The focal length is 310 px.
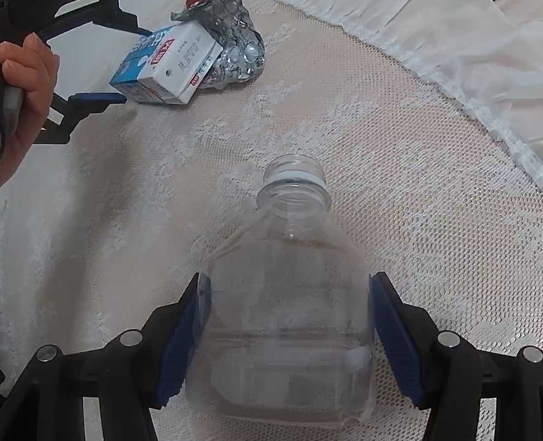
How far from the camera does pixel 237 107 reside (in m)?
0.214

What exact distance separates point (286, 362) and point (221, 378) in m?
0.023

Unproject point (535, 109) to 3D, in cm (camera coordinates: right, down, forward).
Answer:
(13.9, -5.7, 11.0)

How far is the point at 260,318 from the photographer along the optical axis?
0.098 m

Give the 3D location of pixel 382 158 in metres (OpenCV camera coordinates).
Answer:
(0.058, -0.033, 0.152)

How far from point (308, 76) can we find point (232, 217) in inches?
4.23

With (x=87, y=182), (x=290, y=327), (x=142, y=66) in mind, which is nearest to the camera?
(x=290, y=327)

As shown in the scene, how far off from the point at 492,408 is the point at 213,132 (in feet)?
0.792

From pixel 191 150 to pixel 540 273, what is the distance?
0.234 m

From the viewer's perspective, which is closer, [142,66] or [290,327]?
[290,327]

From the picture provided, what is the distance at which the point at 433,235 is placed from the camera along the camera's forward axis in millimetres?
129

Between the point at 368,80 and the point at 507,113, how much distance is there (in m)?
0.088

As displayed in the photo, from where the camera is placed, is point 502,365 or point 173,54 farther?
point 173,54

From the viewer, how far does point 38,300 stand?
0.283 m

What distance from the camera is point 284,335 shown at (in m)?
0.094

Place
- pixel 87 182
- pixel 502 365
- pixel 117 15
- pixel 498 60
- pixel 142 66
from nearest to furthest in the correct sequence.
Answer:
pixel 502 365 < pixel 498 60 < pixel 117 15 < pixel 142 66 < pixel 87 182

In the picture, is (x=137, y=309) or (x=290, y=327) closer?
(x=290, y=327)

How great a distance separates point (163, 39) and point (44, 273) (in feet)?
0.949

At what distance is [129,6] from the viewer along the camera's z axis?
34.3 cm

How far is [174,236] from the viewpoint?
0.667 ft

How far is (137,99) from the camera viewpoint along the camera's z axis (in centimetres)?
27.2

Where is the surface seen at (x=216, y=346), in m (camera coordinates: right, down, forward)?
(-0.019, 0.043, 0.096)

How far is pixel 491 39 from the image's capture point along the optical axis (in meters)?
0.128
